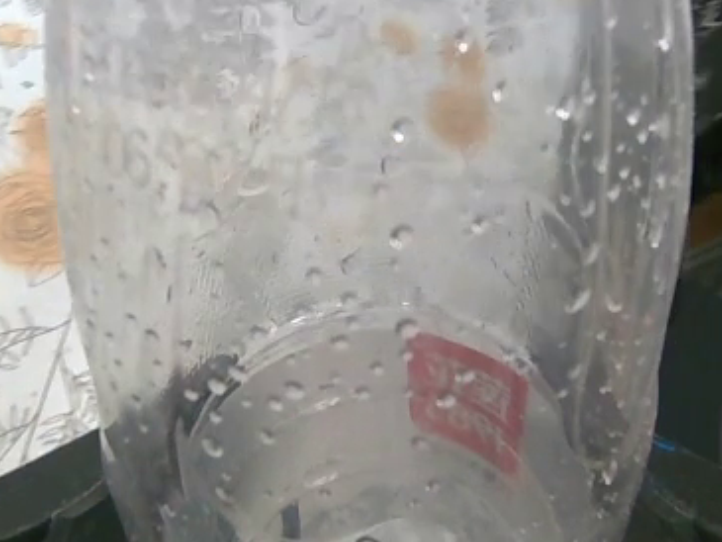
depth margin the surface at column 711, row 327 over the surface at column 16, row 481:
341 millimetres
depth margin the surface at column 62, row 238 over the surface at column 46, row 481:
232 millimetres
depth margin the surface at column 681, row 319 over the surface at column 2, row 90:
90 millimetres
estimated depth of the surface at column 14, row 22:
348 millimetres
